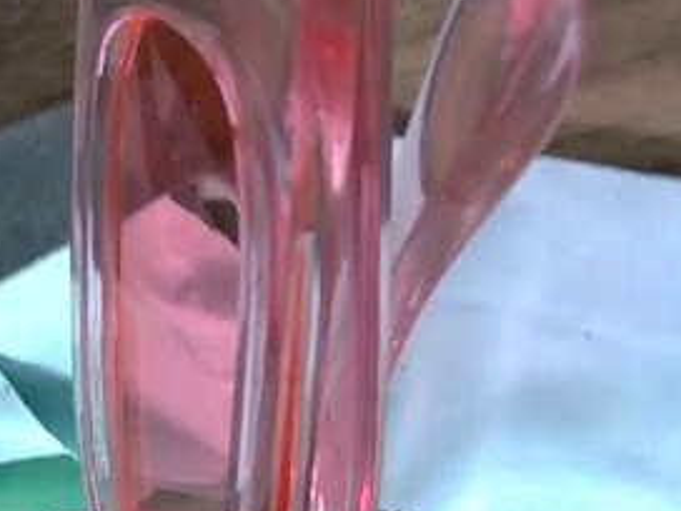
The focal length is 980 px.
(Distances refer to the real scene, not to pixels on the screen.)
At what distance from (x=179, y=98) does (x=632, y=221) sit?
0.255ft

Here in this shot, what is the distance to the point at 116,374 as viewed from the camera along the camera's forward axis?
0.101m

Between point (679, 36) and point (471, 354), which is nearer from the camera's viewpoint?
point (679, 36)

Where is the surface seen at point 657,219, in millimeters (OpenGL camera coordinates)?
(43, 5, -141)

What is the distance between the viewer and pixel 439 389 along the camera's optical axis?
169 mm

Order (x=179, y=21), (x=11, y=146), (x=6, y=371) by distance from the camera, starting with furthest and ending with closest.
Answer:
1. (x=6, y=371)
2. (x=11, y=146)
3. (x=179, y=21)

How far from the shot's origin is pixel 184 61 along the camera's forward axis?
0.290ft

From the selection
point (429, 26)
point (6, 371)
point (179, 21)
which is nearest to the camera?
point (179, 21)

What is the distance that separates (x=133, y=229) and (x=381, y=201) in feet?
0.082

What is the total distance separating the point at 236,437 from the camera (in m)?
0.100

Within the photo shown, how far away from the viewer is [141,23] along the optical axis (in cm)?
8.8

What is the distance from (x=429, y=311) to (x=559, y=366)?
2.2cm

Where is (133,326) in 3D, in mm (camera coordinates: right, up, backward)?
(-21, -7, -100)

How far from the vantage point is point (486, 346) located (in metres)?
0.162

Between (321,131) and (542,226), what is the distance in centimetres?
7.0

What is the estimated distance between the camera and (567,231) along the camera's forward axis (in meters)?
0.149

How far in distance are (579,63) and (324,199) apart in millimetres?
65

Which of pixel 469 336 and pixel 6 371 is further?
pixel 6 371

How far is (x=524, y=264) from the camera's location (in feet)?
0.505

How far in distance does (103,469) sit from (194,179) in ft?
0.115

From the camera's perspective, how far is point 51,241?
0.120m

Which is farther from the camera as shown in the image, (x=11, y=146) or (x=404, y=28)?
(x=404, y=28)

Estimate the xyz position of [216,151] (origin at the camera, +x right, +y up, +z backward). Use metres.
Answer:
(-0.012, 0.010, -0.091)
